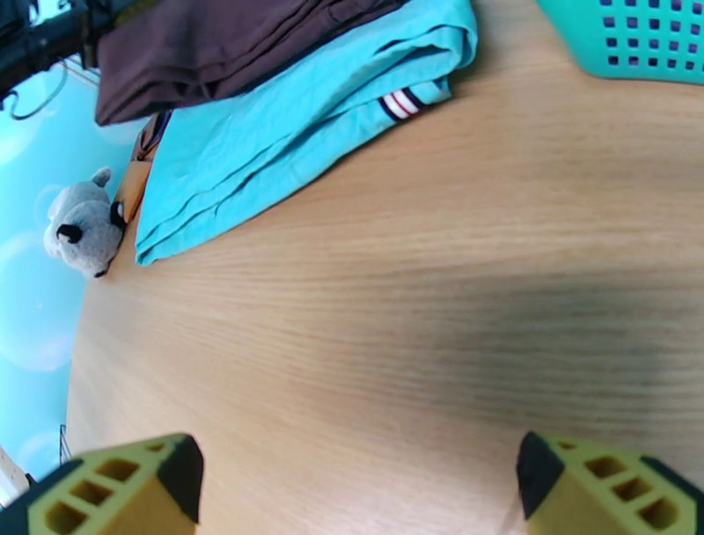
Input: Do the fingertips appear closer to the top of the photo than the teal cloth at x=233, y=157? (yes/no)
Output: no
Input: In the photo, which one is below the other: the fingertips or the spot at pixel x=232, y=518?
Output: the spot at pixel x=232, y=518
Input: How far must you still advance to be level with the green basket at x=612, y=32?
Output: around 6.8 cm
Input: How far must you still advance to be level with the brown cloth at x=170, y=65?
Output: around 21.8 cm
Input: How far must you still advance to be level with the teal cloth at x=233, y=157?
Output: around 19.5 cm
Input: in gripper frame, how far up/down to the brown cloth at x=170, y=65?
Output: up by 13.1 cm
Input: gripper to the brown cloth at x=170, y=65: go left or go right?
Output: left
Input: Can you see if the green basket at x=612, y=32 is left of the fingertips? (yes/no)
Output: no
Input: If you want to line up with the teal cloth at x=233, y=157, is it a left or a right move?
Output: left
